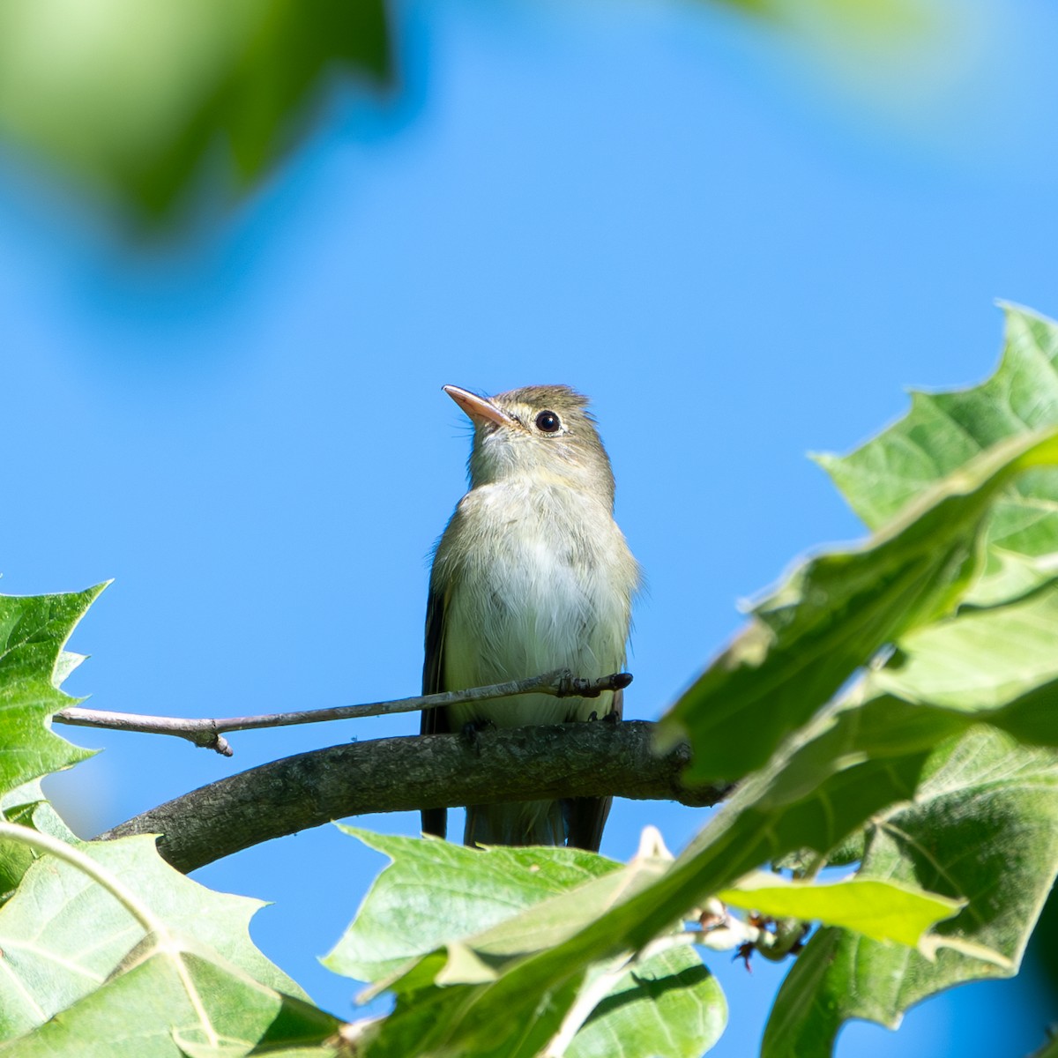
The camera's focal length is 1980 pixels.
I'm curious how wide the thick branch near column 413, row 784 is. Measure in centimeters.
1.9 centimeters

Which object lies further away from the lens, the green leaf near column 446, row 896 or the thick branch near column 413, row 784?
The thick branch

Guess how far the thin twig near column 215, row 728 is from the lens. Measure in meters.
0.501 meters

